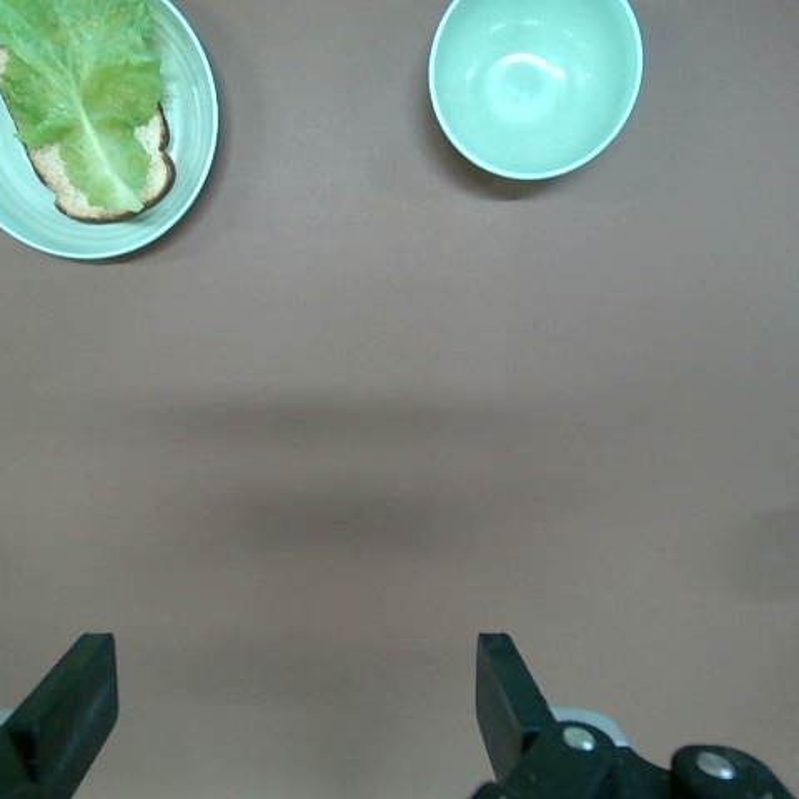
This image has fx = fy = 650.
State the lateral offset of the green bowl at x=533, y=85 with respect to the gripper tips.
Right by 0.146m.
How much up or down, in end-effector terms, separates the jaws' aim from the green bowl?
Up by 0.261m.
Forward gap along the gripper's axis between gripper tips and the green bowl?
Approx. 0.308m.
